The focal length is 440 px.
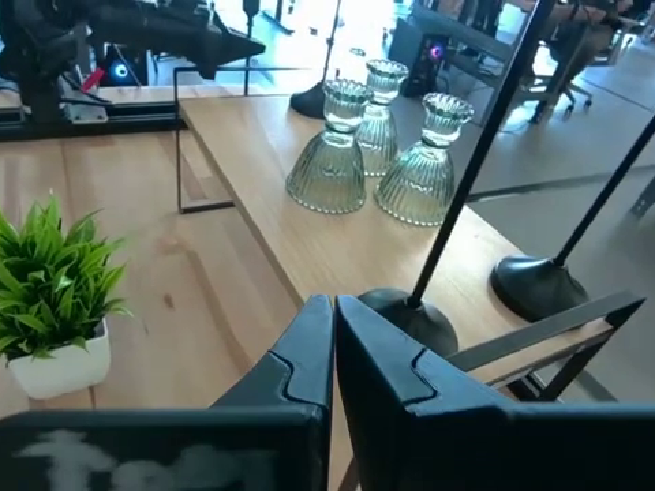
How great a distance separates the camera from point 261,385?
64 mm

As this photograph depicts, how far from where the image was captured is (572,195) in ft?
8.91

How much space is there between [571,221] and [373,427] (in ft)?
8.96

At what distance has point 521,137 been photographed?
3304 millimetres

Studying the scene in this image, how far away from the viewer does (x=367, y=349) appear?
77mm

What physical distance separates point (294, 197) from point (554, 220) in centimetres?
243.5

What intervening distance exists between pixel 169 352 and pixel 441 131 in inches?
11.69

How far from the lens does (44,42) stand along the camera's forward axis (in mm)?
534

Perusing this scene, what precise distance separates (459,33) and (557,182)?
55.53 inches

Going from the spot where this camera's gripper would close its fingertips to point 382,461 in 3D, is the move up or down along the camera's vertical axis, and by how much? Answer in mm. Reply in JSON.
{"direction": "down", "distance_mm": 17}

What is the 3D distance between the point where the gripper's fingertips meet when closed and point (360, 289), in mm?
185

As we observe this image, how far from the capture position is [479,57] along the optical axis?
359.7 centimetres

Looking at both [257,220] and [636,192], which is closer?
[257,220]

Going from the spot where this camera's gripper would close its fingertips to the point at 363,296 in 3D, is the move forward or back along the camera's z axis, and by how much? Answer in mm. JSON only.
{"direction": "forward", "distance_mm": 162}

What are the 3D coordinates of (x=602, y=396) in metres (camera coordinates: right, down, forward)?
(0.936, 0.515, 1.568)

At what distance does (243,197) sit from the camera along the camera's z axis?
0.35m

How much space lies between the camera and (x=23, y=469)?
1.27 inches

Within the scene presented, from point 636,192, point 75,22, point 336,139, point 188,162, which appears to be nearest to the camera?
point 336,139

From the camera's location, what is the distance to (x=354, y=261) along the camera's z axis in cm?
31.5

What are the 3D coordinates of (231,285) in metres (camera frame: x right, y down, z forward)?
(-0.104, 0.043, 0.473)

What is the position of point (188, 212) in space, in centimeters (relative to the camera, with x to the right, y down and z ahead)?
(-17.7, -4.3, 55.6)

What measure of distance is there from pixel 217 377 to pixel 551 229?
2362 millimetres

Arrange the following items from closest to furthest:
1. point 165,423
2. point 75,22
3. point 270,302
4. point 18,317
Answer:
point 165,423 < point 18,317 < point 270,302 < point 75,22

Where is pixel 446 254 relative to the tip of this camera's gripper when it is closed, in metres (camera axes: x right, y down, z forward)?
(0.086, -0.011, 0.233)

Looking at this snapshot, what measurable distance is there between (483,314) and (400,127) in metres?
2.87

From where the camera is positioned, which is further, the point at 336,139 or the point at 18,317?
the point at 336,139
